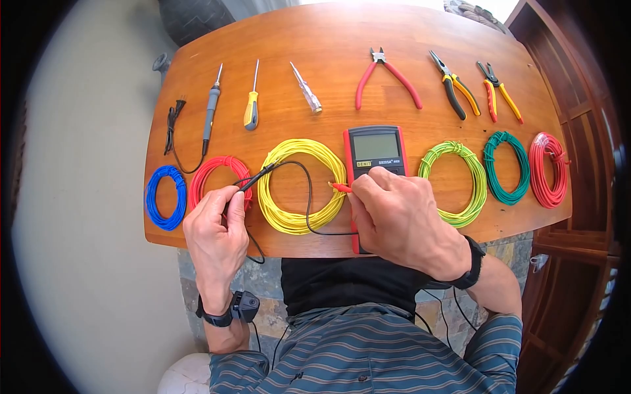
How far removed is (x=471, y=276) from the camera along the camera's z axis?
16.8 cm

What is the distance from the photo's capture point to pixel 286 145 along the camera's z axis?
0.994ft

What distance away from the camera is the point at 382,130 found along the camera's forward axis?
0.266m

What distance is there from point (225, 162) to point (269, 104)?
12.8 cm

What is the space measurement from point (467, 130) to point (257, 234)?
1.357 feet

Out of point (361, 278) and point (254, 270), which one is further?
point (254, 270)

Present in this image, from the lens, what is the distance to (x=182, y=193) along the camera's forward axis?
33.0 cm

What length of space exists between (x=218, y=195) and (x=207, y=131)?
19.3cm

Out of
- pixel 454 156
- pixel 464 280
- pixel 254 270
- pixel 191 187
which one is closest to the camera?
pixel 464 280

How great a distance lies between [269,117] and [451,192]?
33.3 cm

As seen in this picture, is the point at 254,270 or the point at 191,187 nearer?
the point at 191,187

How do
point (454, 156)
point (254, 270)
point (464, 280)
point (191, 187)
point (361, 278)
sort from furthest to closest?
point (254, 270), point (361, 278), point (191, 187), point (454, 156), point (464, 280)

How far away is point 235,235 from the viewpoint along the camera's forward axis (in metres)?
0.223

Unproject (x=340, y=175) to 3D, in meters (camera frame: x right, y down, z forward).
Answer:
(0.031, -0.029, 0.289)

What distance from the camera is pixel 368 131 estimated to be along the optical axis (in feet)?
0.883

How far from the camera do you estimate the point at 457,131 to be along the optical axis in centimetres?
28.1

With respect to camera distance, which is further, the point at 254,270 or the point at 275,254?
the point at 254,270

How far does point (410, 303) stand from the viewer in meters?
0.406

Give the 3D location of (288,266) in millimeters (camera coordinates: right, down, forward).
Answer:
(-78, 187, 501)

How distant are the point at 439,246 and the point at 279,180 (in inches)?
9.77

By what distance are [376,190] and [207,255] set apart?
193mm

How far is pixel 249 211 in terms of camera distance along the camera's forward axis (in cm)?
31.9

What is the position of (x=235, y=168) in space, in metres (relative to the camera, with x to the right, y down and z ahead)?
(-0.137, -0.045, 0.310)
